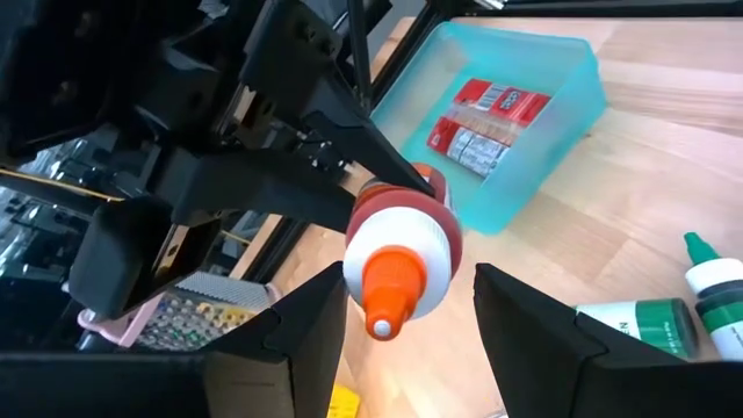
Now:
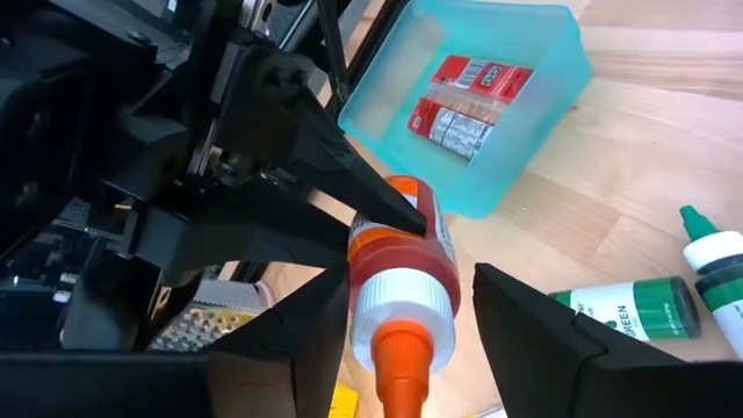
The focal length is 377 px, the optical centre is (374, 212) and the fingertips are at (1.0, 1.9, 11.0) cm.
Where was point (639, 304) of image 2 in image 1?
[640, 322]
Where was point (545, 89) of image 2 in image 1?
[561, 115]
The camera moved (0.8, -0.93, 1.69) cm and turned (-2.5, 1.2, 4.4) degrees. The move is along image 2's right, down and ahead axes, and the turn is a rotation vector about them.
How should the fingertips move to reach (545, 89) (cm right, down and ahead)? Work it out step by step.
Same point in image 1: (561, 115)
Lens distortion: small
With the camera's turn undone = (561, 115) rotated by (2.5, -1.2, -4.4) degrees = (545, 84)
Parallax in y = 84 - 89 = -5 px, too small to triangulate
Depth by eye ≈ 30.1 cm
Right of the camera = (x - centre x) * depth / focal length = (545 - 374) * 30.1 / 377 = 13.7 cm
Down from the camera = (y - centre y) * depth / focal length = (89 - 212) * 30.1 / 377 = -9.8 cm
Offset = (right, down, depth) - fingertips = (13.7, -9.8, 30.1) - (1.0, 1.9, 11.0) = (12.7, -11.7, 19.1) cm
Would the fingertips close on that exact spot? no
